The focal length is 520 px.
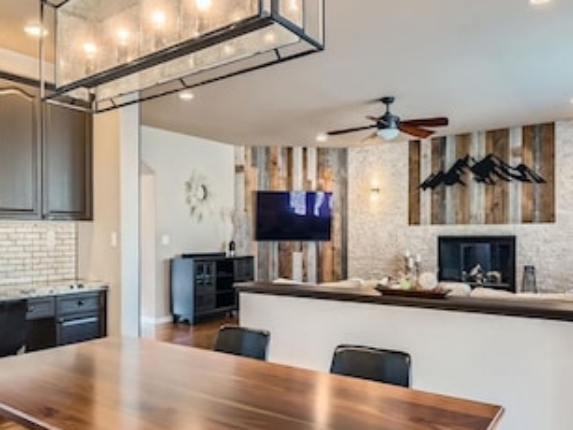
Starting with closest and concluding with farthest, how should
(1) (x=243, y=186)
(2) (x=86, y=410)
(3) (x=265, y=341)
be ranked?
(2) (x=86, y=410)
(3) (x=265, y=341)
(1) (x=243, y=186)

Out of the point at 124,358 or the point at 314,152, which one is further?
the point at 314,152

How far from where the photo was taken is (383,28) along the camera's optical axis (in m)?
3.83

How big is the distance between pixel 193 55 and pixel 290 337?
69.7 inches

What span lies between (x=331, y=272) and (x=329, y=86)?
412cm

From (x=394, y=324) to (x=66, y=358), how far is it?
1.61m

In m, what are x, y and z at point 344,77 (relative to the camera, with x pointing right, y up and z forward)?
(0.51, 1.24, 4.92)

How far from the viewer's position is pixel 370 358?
213 cm

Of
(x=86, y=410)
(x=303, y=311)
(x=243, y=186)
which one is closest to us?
(x=86, y=410)

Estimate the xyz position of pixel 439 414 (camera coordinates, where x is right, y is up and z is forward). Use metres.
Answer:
(0.42, -0.56, 1.47)

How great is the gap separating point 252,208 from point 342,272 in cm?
180

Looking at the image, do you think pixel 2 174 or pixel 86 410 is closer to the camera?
pixel 86 410

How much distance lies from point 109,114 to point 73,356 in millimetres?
2694

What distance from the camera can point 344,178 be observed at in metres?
8.69

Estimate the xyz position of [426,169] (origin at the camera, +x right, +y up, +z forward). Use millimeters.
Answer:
(2025, 652, 7951)

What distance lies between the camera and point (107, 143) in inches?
173

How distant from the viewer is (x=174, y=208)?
7.36 m

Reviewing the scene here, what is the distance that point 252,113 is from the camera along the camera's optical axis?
20.4ft

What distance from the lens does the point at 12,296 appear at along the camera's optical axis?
3.61 meters

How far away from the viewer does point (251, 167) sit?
28.0 ft

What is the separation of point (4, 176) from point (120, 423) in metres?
3.11

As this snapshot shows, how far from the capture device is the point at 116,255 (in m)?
4.30

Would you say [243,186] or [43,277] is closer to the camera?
[43,277]
